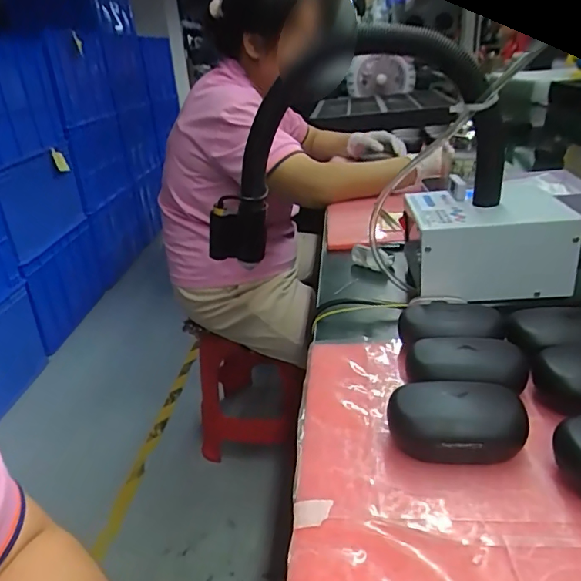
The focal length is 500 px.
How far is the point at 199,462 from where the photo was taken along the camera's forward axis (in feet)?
4.424

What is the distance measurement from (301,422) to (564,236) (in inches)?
11.91

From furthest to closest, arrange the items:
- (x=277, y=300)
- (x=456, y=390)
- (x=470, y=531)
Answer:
(x=277, y=300), (x=456, y=390), (x=470, y=531)

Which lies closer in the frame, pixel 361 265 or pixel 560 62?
pixel 361 265

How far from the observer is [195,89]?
97.1 cm

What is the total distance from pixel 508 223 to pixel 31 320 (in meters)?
1.662

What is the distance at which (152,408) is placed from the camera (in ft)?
6.973

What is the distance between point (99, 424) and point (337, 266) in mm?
1797

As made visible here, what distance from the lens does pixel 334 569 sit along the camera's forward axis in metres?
0.267

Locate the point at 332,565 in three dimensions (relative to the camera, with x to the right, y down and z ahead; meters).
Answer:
(0.023, 0.148, 0.269)

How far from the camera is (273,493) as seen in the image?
1.150 metres

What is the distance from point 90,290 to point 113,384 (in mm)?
456

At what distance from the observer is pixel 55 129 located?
187.1 cm

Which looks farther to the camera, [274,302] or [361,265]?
[274,302]

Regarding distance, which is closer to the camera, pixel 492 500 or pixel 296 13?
pixel 492 500

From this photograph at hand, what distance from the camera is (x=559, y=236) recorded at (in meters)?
0.467

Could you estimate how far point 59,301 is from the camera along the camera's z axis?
1.825m

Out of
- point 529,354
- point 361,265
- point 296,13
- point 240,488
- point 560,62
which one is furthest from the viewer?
point 560,62

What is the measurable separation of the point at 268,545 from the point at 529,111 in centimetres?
157.1

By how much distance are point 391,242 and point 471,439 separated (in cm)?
40.4

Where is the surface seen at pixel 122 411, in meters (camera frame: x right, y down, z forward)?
(-0.730, 0.523, 2.160)

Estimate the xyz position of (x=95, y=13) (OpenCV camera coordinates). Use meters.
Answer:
(-0.902, -1.284, 2.311)

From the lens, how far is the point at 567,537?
271mm
